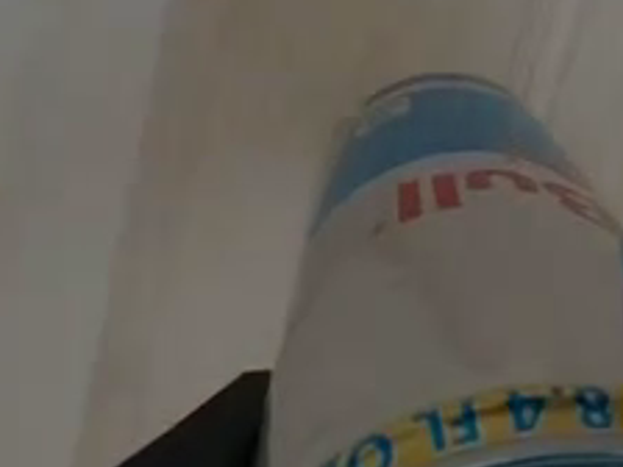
The depth at the slim blue-and-silver aluminium beverage can at [488, 429] is 6.4 centimetres.
The actual distance between the spot at pixel [593, 351] and the slim blue-and-silver aluminium beverage can at [488, 429] is close to 1.3 centimetres.
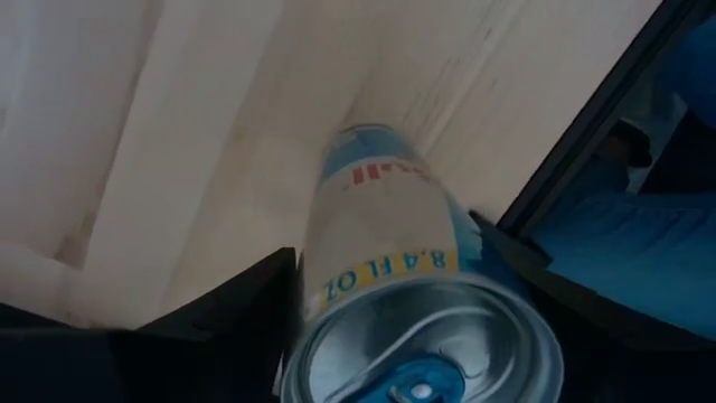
The depth at the spot at pixel [281, 207] is 19.4 centimetres.
The actual distance between the spot at pixel [281, 207] and the slim blue-and-silver can at [392, 225] is close to 12.4 centimetres.
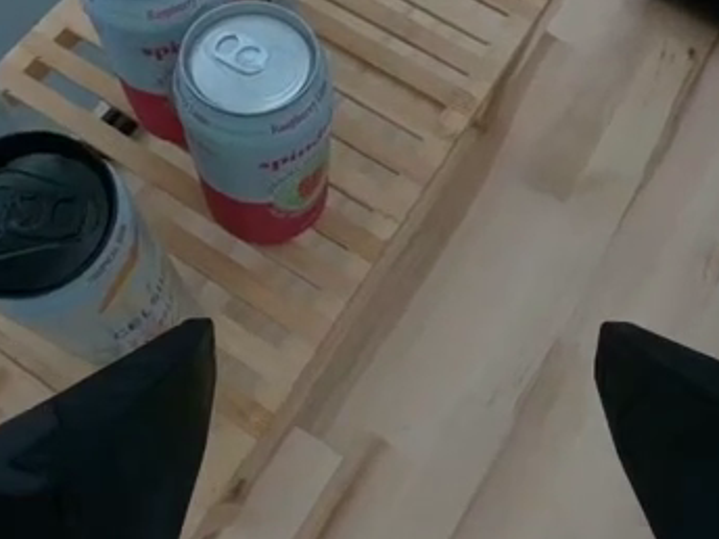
The depth at the shelf at [458, 44] is 41.2 centimetres.
The actual distance between the shelf at [458, 44] and the spot at pixel [320, 84] is close to 18.0 centimetres.
